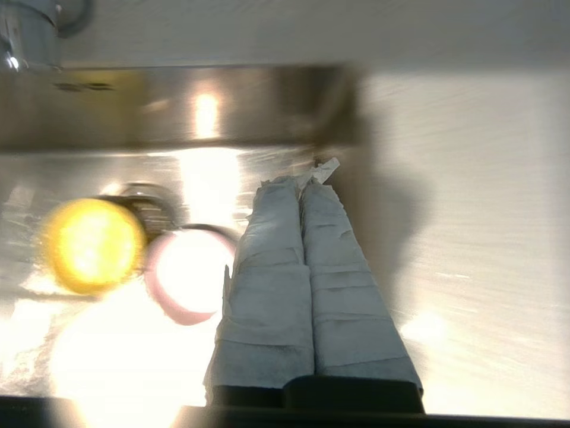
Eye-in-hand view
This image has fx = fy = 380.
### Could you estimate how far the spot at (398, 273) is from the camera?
301mm, roughly.

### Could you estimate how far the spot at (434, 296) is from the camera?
298mm, roughly.

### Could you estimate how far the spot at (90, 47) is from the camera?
324mm, roughly.

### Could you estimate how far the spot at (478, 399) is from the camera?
289mm, roughly.

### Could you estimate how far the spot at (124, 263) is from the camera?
483mm, roughly.

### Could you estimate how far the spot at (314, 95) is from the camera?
378mm, roughly.

